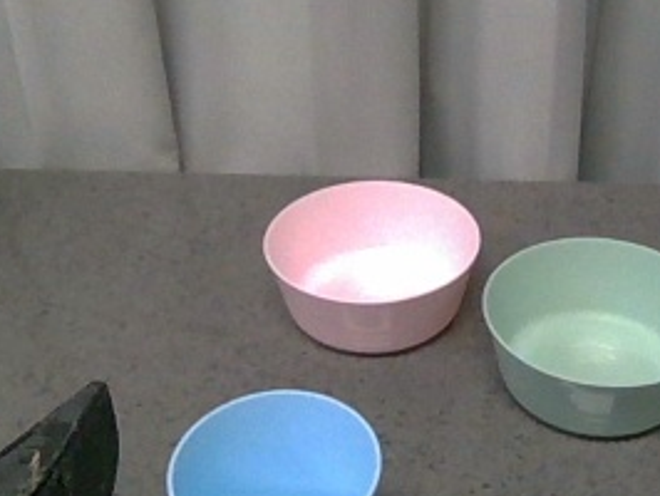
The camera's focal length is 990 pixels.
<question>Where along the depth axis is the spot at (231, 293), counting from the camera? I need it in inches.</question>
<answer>The depth is 22.9 inches.</answer>
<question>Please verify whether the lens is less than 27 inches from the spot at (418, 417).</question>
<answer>Yes.</answer>
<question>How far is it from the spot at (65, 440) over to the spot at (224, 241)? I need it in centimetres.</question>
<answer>Best guess: 54.0 centimetres.</answer>
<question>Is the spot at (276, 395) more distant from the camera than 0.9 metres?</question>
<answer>No.</answer>
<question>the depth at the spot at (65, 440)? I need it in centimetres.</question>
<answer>Close to 9.0 centimetres.</answer>
